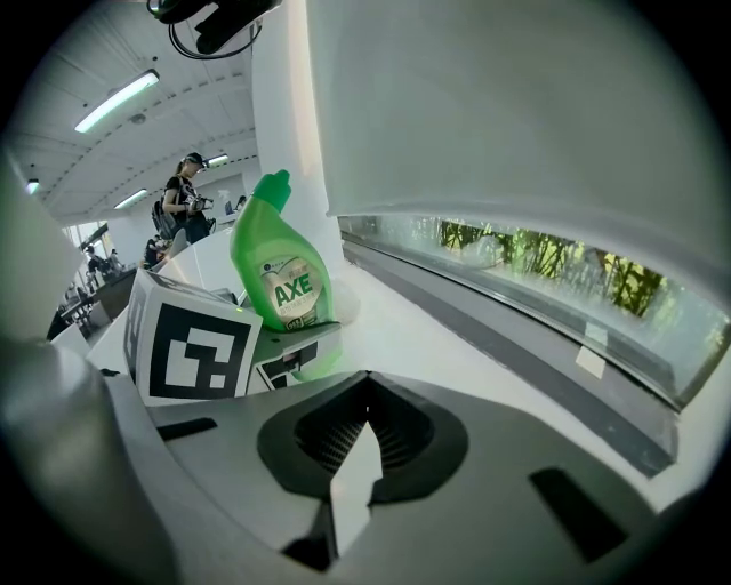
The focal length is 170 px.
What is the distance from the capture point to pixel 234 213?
1.086 meters

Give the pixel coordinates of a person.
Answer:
[189, 190]

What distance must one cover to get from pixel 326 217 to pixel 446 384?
52.1 centimetres

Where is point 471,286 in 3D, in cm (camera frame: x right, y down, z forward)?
(19.9, -0.3, 30.2)

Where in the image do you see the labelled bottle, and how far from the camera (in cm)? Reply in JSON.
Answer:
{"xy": [281, 274], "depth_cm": 15.7}

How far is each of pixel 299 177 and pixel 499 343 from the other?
1.953ft

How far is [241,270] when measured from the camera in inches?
5.48

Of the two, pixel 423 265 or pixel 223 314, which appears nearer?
pixel 223 314

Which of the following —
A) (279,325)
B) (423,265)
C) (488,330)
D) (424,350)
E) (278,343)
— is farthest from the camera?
(423,265)

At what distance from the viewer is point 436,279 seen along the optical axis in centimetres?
34.7

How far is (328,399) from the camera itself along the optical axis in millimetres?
70

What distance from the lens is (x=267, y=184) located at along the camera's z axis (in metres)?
0.135

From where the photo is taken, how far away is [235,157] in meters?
2.856

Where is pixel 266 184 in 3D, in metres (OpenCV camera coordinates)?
(-0.095, -0.097, 0.135)

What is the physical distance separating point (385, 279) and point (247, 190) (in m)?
4.919

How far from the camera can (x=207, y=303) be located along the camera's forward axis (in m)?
0.076

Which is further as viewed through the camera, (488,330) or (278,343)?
(488,330)

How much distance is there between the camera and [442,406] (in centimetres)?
6.2

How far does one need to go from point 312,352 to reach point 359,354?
0.397ft
